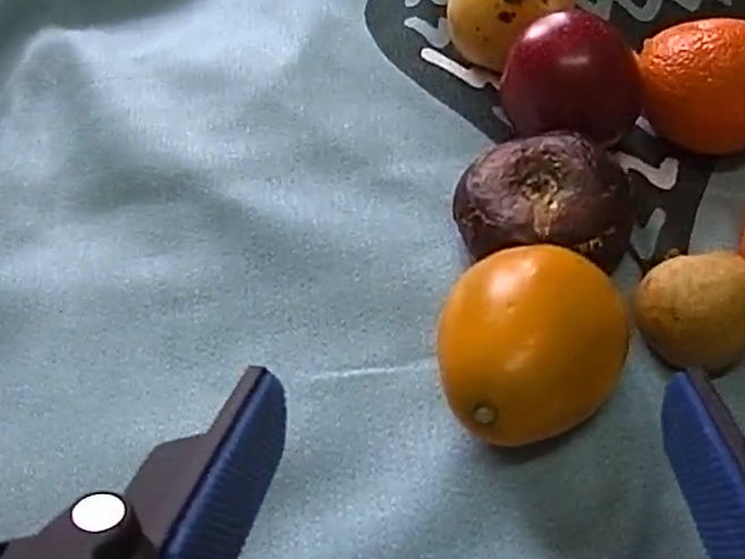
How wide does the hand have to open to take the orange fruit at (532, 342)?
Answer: Roughly 3.8 cm.
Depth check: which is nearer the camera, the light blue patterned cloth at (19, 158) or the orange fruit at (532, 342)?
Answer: The orange fruit.
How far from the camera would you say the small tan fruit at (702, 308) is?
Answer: Roughly 13.9 cm.
